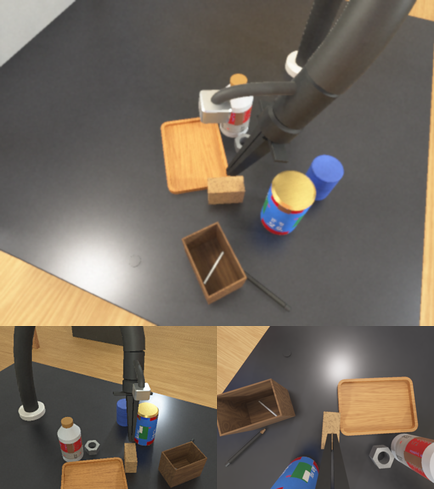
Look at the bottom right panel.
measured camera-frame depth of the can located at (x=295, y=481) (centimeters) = 15.2
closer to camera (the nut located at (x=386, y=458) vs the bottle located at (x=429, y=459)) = bottle
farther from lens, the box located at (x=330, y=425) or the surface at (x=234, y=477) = surface at (x=234, y=477)
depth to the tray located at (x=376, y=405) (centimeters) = 24.7
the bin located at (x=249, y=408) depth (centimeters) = 24.9
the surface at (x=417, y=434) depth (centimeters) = 24.4
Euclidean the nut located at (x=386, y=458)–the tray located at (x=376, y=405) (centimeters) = 11.0
